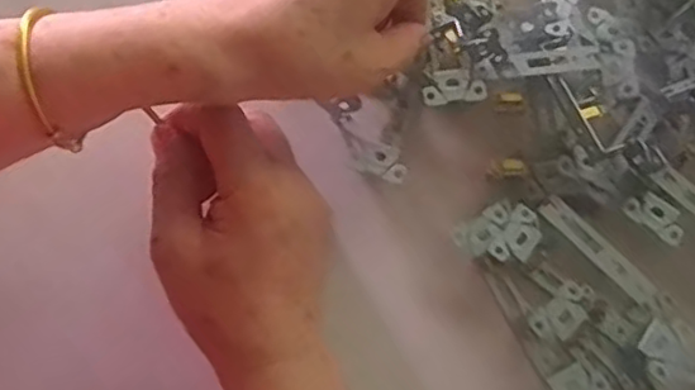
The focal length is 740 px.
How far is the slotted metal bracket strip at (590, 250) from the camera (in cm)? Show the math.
Opposite edges: (546, 203), (652, 299)
Physical size: about 7.4 cm
Size in the image = sqrt((652 - 546)^2 + (299 - 203)^2) = 143 px
Depth = focal length * physical size / size in the image = 740 * 7.4 / 143 = 38.3 cm
